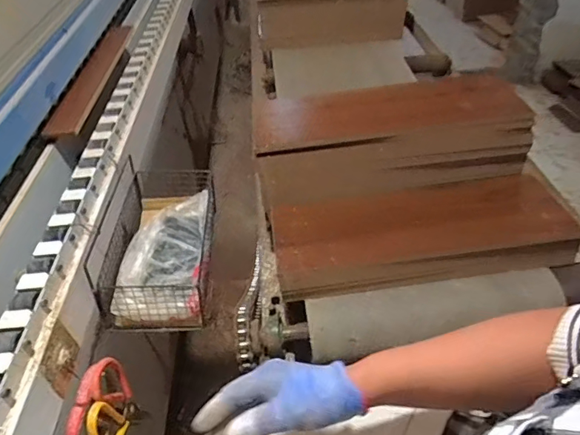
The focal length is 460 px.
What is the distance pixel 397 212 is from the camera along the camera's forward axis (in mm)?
767

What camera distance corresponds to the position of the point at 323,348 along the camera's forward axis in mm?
690

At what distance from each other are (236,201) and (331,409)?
1.691m

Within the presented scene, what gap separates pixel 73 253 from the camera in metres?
0.556

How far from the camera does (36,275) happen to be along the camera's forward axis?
498 millimetres

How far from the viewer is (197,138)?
2.155m

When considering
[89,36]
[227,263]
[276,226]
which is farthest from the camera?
[227,263]

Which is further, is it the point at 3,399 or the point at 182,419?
the point at 182,419

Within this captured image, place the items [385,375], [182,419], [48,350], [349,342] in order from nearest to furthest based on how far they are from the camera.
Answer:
1. [385,375]
2. [48,350]
3. [349,342]
4. [182,419]

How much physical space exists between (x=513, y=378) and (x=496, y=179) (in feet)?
1.663

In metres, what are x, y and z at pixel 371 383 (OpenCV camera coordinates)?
(0.071, 0.144, 0.396)

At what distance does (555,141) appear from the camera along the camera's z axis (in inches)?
93.81

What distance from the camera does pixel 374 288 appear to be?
0.714 meters

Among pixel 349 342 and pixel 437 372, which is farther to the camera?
pixel 349 342

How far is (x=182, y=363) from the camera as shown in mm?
1364

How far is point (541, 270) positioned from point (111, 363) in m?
0.655

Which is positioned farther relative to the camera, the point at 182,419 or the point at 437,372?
the point at 182,419

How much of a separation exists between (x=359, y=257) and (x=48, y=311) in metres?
0.424

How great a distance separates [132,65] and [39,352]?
2.184ft

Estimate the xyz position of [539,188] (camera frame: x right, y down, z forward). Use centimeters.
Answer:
(43.8, -5.1, 80.1)

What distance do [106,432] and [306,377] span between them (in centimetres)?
31.6

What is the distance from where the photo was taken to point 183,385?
1.339m

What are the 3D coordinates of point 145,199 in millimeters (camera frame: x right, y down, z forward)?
(-253, -32, 797)
